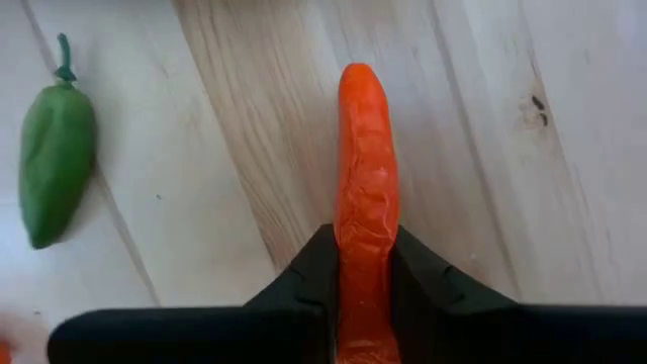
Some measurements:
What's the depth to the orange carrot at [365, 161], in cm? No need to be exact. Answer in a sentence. From the viewpoint of this photo, the orange carrot at [365, 161] is 9 centimeters away.
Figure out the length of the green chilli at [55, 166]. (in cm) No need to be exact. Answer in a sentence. The estimate for the length of the green chilli at [55, 166] is 7 centimeters.
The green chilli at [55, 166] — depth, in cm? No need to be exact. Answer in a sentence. The green chilli at [55, 166] appears at a camera distance of 10 centimeters.
